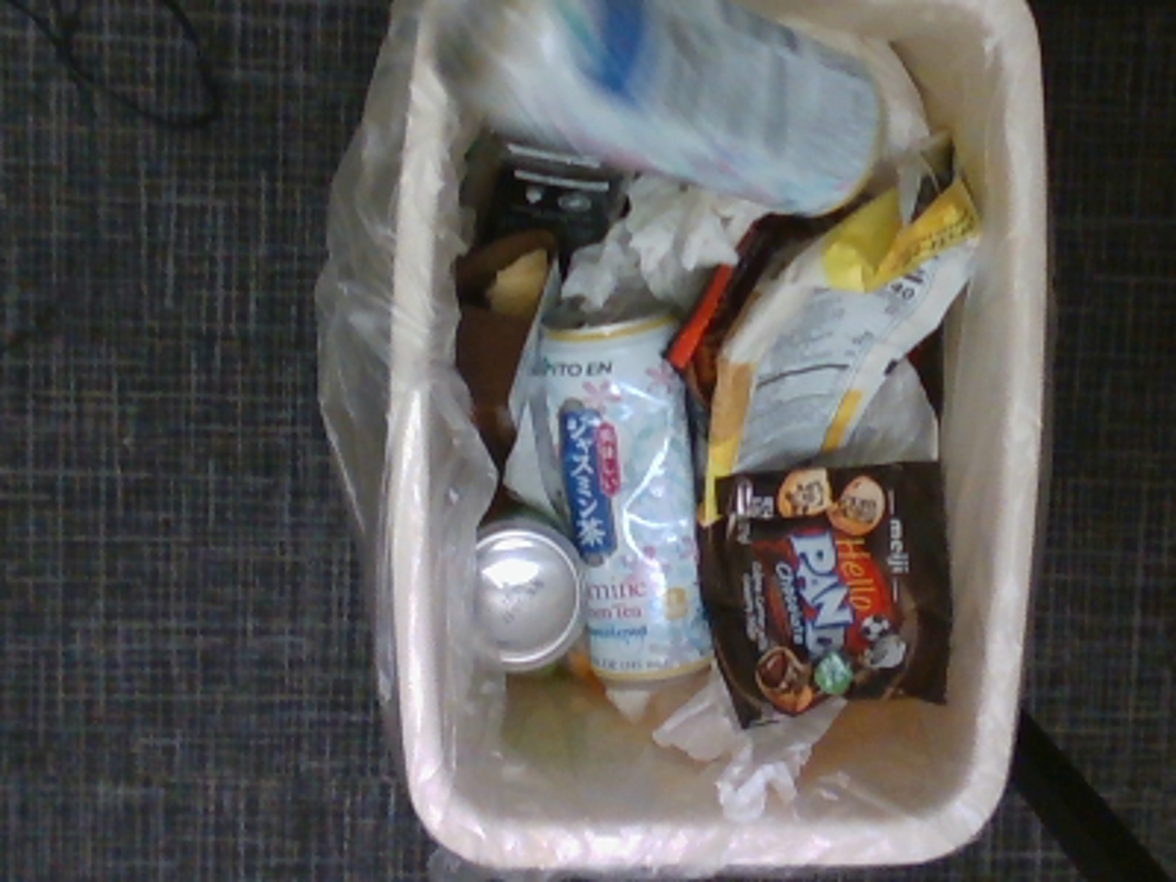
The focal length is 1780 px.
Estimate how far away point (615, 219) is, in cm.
67.8
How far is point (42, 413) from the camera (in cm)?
96.9
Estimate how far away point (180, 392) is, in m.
0.972
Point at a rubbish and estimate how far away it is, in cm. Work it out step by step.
Position in the image: (824, 592)
Endpoints: (704, 602), (948, 583)
Span in the image = √((948 - 704)² + (602 - 583)²) = 245 px
Actual span ≈ 9.3 cm
Depth = focal length · actual span / span in the image = 1780 · 9.3 / 245 = 67.6 cm
